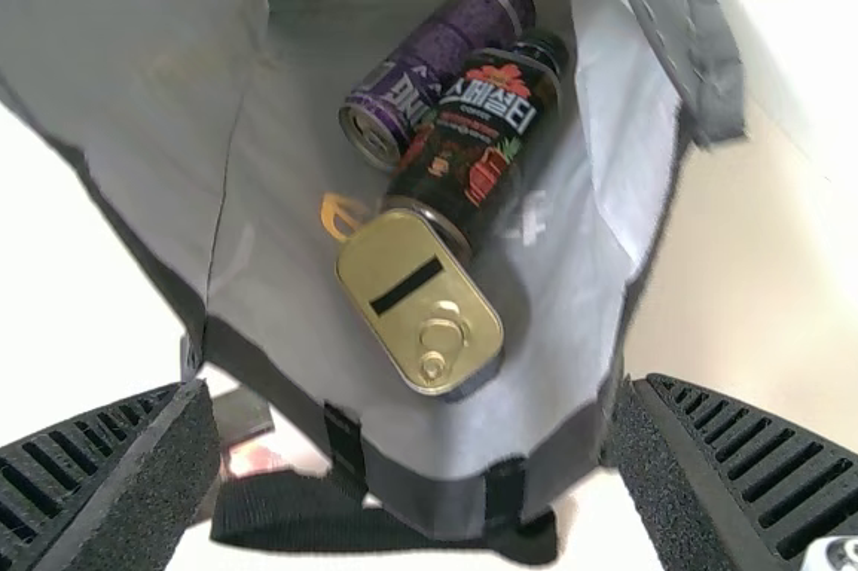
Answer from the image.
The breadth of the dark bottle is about 6.1 cm.
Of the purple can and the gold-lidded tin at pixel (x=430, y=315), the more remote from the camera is the purple can.
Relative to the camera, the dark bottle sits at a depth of 31.3 cm.
